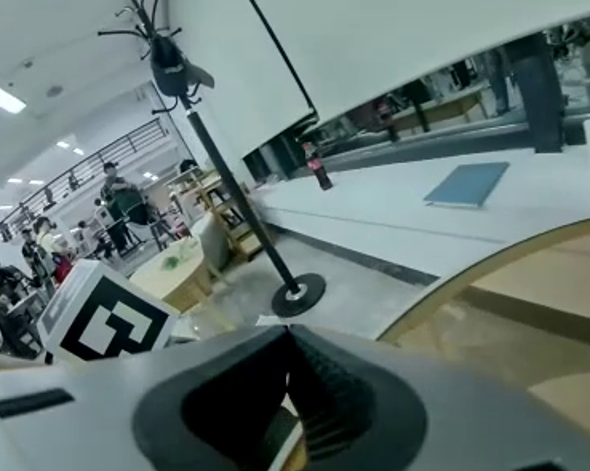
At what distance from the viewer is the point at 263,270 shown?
65.81 inches

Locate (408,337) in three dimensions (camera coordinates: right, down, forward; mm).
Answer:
(128, 118, 253)

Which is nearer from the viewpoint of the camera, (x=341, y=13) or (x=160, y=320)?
(x=160, y=320)

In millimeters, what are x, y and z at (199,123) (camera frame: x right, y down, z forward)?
(-396, -456, 890)

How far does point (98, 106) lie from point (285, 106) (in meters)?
3.478

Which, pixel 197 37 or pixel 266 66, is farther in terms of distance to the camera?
pixel 197 37

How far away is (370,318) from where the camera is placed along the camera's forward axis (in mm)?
861

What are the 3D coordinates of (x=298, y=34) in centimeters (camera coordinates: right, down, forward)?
(1.5, -81.4, 79.1)

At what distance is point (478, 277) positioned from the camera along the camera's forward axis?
260 mm

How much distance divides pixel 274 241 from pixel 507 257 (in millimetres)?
1864

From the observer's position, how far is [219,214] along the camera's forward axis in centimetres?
212.3

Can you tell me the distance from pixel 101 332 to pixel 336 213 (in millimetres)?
981

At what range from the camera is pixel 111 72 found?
8.433 feet

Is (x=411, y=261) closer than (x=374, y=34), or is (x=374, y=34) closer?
(x=374, y=34)

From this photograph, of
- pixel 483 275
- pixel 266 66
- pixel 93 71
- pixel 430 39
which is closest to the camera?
pixel 483 275

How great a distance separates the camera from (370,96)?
737 mm

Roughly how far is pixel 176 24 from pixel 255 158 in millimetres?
1696

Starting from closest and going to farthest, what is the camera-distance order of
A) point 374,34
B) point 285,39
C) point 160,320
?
point 160,320 < point 374,34 < point 285,39

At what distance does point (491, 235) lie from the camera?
1.511ft

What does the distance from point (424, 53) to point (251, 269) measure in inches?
63.74

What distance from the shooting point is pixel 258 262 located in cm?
183.4

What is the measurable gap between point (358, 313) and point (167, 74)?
3.924 feet

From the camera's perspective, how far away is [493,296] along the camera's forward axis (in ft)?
0.797
